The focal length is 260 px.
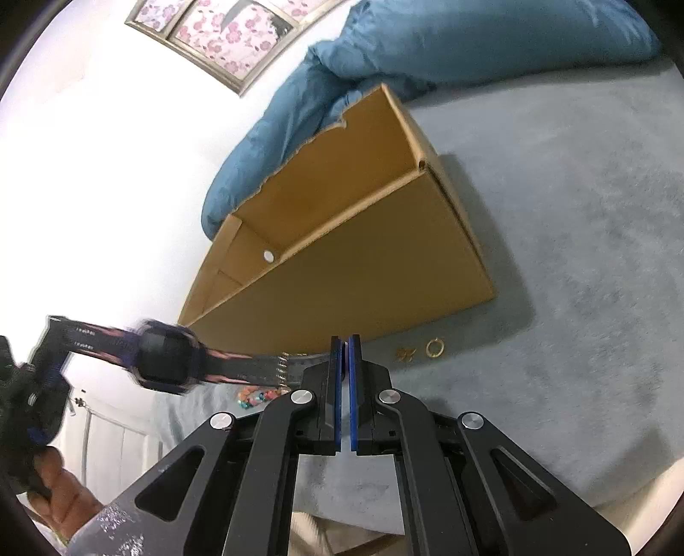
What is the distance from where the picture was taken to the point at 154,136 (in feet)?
4.900

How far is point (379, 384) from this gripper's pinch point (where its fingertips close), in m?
0.042

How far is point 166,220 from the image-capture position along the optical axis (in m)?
1.484

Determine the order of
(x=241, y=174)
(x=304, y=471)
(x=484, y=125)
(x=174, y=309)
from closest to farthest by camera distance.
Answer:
(x=304, y=471) < (x=484, y=125) < (x=241, y=174) < (x=174, y=309)

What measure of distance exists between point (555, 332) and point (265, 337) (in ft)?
0.713

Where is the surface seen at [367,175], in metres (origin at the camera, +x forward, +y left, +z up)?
(0.319, -0.023, 0.135)

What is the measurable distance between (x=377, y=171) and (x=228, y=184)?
671 mm

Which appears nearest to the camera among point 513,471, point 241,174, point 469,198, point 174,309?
point 513,471

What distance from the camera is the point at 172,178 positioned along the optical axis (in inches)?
62.60

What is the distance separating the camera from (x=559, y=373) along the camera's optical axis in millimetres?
103

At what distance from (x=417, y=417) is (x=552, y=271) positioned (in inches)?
5.52

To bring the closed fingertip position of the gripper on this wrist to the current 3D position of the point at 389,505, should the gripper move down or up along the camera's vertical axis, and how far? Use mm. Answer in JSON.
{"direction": "down", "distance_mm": 107}

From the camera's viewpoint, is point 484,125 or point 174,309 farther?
point 174,309

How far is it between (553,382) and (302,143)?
2.435ft

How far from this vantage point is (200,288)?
294 mm

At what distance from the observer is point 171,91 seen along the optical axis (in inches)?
52.56

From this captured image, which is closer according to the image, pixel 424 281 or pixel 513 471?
pixel 513 471

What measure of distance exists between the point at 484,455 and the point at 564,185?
0.213 metres

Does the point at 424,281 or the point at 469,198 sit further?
the point at 469,198

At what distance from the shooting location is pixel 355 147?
11.42 inches

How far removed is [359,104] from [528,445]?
333 mm

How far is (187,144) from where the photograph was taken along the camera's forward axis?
1.756m

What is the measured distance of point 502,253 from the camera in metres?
0.170

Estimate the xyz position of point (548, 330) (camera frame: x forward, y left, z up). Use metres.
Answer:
(0.120, -0.117, -0.029)

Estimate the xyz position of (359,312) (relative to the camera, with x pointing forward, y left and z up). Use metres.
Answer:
(0.176, -0.007, -0.021)

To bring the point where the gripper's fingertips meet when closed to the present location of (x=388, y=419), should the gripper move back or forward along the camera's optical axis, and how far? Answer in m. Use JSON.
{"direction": "back", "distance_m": 0.057}

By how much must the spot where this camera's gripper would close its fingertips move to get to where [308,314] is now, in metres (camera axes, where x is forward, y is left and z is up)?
(0.050, 0.029, 0.014)
